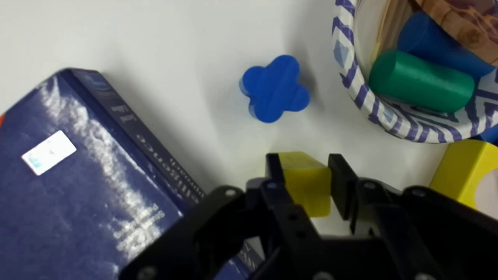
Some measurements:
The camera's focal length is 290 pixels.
**Which object, the patterned bowl or the yellow cube, has more distance to the camera?**
the patterned bowl

**I'd like to know the distance between the yellow cube @ column 307, row 190 and the blue flower-shaped block @ column 275, row 89.**
0.065m

**Give the depth of the blue flower-shaped block relative to the camera.**
0.179m

**How wide does the hand have to open to take the blue flower-shaped block?**
0.034m

